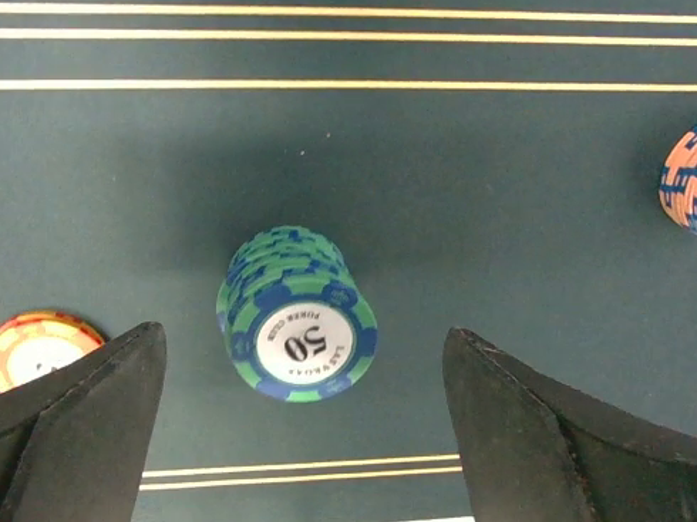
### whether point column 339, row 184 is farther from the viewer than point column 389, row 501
No

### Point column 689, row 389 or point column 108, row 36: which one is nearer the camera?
Point column 108, row 36

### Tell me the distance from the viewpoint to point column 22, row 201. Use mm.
161 mm

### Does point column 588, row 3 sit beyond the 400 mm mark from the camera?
No

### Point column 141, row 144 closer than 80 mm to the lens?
No

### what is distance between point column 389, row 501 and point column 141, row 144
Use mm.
181 mm

